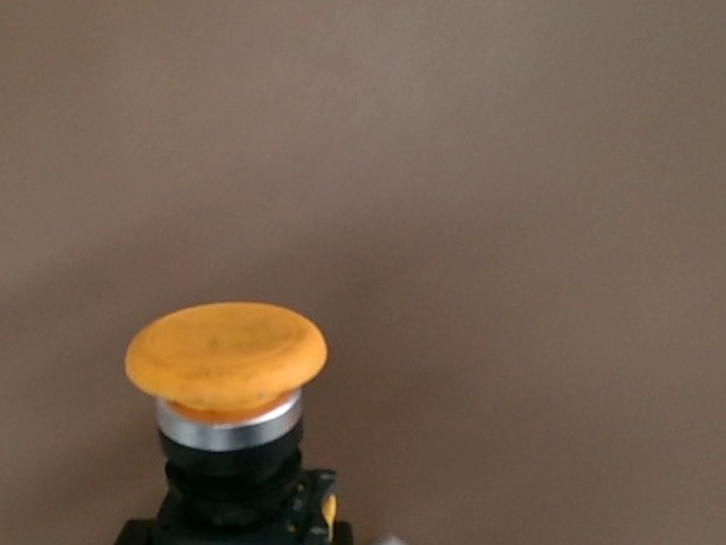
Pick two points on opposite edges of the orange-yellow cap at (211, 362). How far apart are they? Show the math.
Actual span: about 4.1 cm
Edge pixels: (128, 374), (326, 346)
Apparent span = sqrt((326 - 128)^2 + (374 - 346)^2) = 200 px
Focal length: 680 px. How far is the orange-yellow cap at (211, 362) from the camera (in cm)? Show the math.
Depth = focal length * actual span / apparent span = 680 * 4.1 / 200 = 13.9 cm
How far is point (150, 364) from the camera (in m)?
0.136
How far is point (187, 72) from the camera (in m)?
0.436
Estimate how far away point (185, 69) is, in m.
0.435
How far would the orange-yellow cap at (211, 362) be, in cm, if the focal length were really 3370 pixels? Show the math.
Depth = focal length * actual span / apparent span = 3370 * 4.1 / 200 = 69.1 cm
